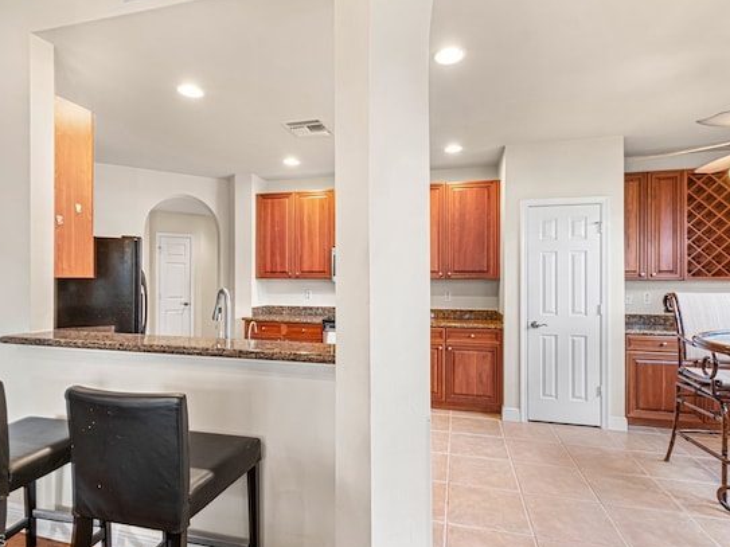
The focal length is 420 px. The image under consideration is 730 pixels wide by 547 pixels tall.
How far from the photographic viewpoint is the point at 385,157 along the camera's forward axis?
136 cm

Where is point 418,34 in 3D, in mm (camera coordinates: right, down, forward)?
(184, -832, 1463)

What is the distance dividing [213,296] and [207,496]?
6230 mm

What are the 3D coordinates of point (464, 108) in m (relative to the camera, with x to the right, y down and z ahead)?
(0.73, -1.22, 3.13)

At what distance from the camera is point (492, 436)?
11.8 feet

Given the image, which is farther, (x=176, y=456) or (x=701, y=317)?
(x=701, y=317)

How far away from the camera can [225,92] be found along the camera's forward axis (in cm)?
279

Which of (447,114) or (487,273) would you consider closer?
(447,114)

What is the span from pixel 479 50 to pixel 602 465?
2888mm

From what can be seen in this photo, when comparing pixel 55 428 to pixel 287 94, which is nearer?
pixel 55 428

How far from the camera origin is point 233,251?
17.4 feet

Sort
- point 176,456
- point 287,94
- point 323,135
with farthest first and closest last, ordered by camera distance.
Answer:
1. point 323,135
2. point 287,94
3. point 176,456

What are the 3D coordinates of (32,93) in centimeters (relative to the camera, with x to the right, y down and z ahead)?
(-166, -90, 200)

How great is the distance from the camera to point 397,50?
55.1 inches

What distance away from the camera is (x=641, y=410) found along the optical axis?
384 cm

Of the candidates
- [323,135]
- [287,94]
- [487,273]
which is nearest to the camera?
[287,94]

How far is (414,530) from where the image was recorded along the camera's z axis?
1.45 meters

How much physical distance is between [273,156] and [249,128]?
2.85 feet

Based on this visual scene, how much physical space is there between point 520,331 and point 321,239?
94.9 inches

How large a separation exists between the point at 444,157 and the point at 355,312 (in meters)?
3.45

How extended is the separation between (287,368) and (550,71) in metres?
2.32

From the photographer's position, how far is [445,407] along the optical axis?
429 centimetres

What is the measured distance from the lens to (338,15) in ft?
4.55
